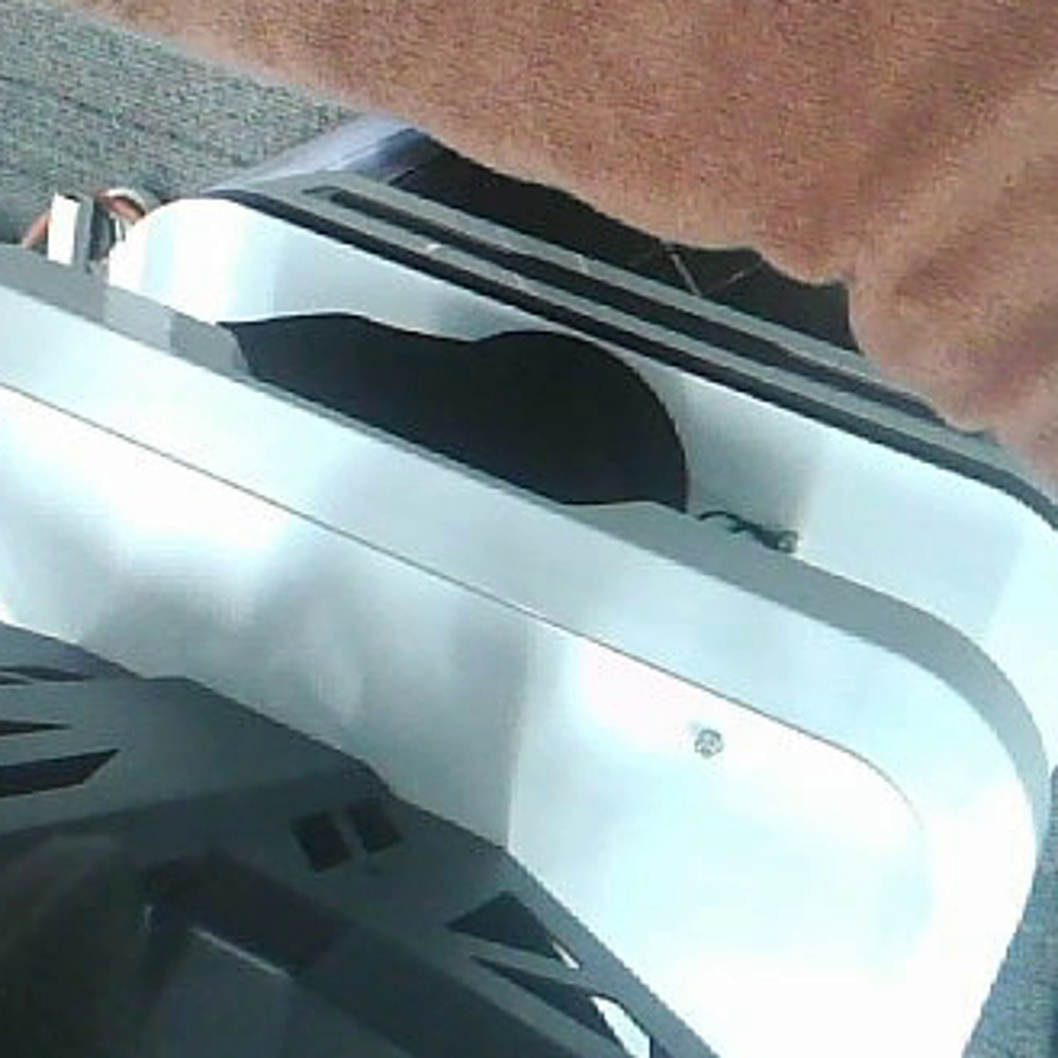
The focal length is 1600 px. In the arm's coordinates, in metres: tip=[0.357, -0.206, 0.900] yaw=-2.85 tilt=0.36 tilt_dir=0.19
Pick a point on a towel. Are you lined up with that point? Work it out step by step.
Towel: at (1017, 82)
Spot straight below the gripper: (929, 433)
Offset right in the image ≈ 0.010 m
Offset up in the image ≈ 0.057 m
Image right, in the arm's axes = (cos(yaw), sin(yaw)) = (cos(-2.85), sin(-2.85)) = (-0.958, -0.287)
Image up, in the arm's axes = (-sin(yaw), cos(yaw)) = (0.287, -0.958)
Move = offset right × image right + offset up × image up = 0.010 × (-0.958, -0.287) + 0.057 × (0.287, -0.958) = (0.007, -0.057) m
Goal = tip + move = (0.357, -0.206) + (0.007, -0.057) = (0.364, -0.263) m
Length of the move = √(0.007² + (-0.057)²) = 0.057 m
Lined up (within 0.02 m)? 0.057 ≥ 0.02, so no
